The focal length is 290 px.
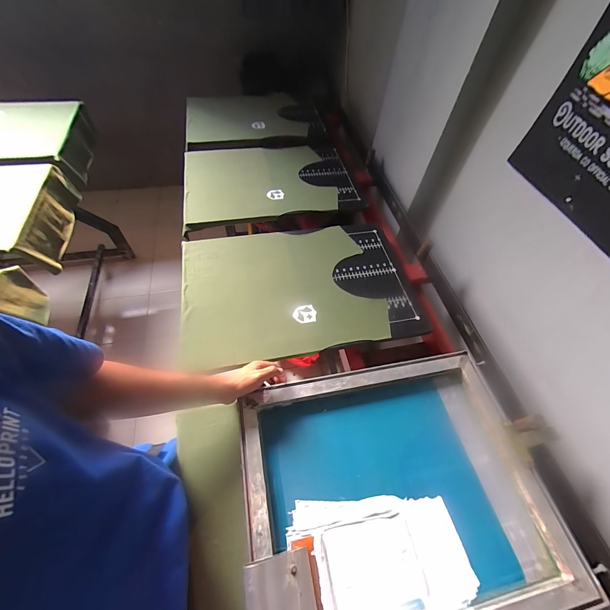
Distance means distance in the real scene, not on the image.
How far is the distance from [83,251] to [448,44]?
1839 millimetres

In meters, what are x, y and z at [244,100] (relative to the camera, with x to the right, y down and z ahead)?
(-0.251, -0.855, 1.191)

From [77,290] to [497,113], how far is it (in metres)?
1.904

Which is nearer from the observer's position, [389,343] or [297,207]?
[389,343]

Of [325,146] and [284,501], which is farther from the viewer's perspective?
[325,146]

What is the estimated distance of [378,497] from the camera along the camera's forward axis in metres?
0.499

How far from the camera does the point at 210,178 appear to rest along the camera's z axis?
0.973m

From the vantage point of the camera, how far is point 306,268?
780 mm

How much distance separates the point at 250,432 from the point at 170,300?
4.420 feet

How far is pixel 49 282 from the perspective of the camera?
1466mm

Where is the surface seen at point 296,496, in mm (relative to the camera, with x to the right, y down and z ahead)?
(-15, 328, 489)

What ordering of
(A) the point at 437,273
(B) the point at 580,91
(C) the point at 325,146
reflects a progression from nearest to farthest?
1. (B) the point at 580,91
2. (A) the point at 437,273
3. (C) the point at 325,146

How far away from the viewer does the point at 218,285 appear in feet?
2.412

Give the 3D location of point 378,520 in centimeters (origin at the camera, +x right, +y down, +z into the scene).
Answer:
(12.4, 36.3, 48.0)

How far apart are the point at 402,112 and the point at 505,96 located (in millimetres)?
371

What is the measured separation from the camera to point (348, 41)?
1.282m

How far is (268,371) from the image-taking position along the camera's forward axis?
537 mm

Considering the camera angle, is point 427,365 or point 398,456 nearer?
point 398,456

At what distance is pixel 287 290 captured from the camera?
739mm

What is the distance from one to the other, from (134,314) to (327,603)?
5.479ft

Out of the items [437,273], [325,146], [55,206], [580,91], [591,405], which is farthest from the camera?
[325,146]

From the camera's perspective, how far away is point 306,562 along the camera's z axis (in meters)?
0.428

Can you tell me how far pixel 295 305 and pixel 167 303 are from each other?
4.037 feet
